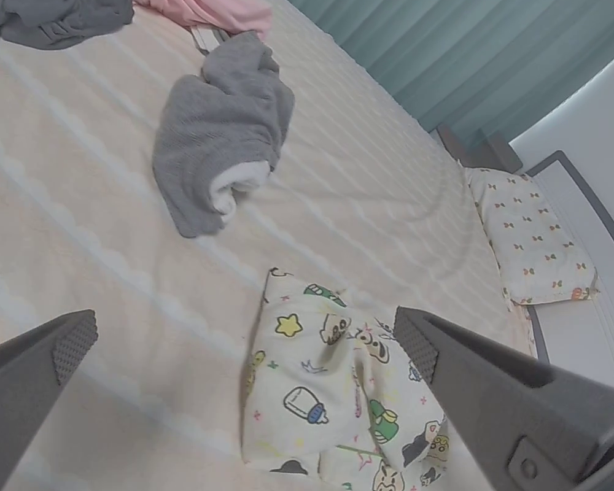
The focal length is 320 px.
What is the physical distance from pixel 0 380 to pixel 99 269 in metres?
0.20

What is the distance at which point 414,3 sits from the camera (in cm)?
116.0

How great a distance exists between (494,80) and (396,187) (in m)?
1.25

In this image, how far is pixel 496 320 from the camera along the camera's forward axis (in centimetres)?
82.0

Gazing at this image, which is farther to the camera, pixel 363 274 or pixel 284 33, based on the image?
pixel 284 33

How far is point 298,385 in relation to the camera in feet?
0.83

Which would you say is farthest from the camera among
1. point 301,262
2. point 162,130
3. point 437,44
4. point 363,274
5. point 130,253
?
point 437,44

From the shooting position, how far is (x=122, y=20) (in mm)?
311

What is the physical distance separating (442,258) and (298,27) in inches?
31.52

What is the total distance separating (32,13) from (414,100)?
1697 millimetres

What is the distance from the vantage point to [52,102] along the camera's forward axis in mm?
221

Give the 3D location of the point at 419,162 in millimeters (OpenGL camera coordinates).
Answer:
(361, 245, -979)

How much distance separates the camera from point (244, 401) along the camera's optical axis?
26.8 centimetres

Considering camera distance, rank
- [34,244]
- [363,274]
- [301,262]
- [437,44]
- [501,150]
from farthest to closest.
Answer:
[501,150]
[437,44]
[363,274]
[301,262]
[34,244]

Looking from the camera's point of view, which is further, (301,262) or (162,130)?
(301,262)

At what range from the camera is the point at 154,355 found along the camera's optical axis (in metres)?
0.23

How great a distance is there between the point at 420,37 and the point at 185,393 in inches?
64.55

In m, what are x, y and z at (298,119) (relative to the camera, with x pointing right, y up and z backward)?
(-0.012, 0.227, -0.551)

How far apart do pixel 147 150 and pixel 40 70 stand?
14.9 centimetres

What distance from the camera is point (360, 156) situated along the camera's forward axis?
0.67 meters

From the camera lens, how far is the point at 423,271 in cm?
62.0

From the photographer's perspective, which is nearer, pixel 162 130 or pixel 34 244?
pixel 34 244

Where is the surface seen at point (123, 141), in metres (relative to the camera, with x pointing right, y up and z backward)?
(-0.183, 0.097, -0.270)
